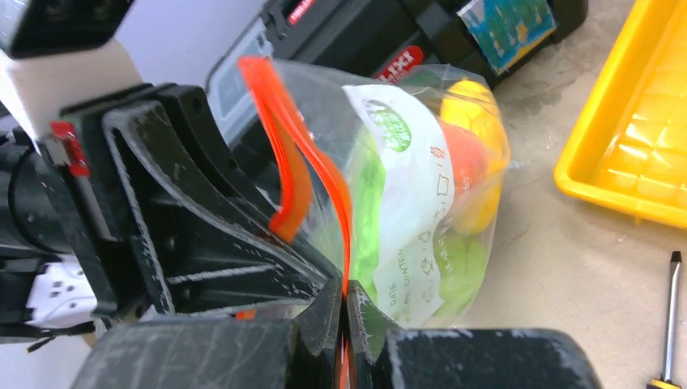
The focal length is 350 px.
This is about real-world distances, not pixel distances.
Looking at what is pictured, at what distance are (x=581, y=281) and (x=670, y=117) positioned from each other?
0.534ft

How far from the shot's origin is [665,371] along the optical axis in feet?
0.85

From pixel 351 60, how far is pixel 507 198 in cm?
21.7

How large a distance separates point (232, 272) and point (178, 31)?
0.45m

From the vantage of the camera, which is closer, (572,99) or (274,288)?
(274,288)

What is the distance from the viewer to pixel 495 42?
0.32 meters

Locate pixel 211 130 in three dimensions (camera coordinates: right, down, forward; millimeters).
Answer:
(-64, -31, 161)

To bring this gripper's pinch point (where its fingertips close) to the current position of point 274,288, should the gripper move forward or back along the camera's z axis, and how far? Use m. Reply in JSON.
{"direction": "forward", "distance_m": 0.024}

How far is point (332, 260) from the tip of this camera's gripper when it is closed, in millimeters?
32

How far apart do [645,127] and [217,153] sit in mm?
364

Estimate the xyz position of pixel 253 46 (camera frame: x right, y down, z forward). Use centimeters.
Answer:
(-11.1, -17.5, 40.1)

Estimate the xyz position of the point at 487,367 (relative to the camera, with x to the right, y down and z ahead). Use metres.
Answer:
(0.012, 0.015, 0.031)

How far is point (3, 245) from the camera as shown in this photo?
166 mm

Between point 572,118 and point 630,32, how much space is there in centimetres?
8.9

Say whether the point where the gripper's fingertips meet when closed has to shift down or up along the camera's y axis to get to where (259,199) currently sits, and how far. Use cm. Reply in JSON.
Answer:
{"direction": "up", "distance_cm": 3.6}

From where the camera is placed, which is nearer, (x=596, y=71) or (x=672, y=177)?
(x=672, y=177)

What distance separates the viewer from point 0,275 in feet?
0.97

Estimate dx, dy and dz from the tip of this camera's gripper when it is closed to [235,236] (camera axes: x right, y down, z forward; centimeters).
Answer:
(-4.7, -2.0, 0.6)

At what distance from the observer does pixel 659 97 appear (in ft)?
1.03

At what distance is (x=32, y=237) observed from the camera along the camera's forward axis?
0.15 metres

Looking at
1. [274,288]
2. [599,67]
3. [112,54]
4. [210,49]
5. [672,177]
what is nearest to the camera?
[112,54]

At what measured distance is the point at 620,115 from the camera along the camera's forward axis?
1.052ft

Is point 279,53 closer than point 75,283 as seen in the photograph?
No

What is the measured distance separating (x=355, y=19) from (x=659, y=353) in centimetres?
35.9

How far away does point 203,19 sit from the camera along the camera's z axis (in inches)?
18.85

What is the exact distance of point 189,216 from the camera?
15.4 centimetres

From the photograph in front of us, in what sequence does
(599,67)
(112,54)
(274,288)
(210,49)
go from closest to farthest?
1. (112,54)
2. (274,288)
3. (599,67)
4. (210,49)
